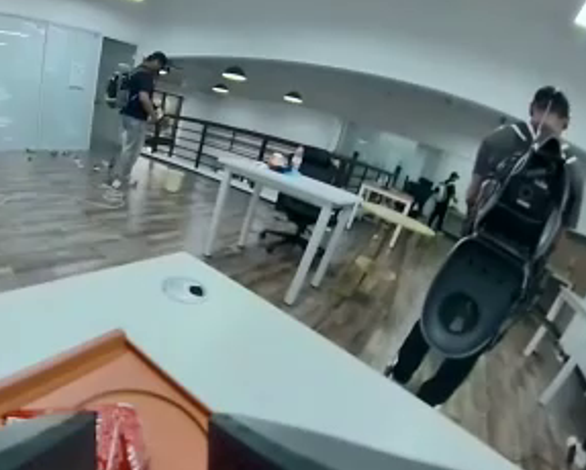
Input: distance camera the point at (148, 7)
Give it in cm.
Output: 495.4 centimeters
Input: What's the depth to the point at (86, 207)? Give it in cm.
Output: 242.6 centimeters
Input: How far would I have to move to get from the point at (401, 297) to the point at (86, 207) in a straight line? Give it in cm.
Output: 302.8 centimeters
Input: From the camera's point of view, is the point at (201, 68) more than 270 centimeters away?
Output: Yep
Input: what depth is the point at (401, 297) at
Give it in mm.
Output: 2939 millimeters
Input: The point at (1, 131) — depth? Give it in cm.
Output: 328.0 centimeters
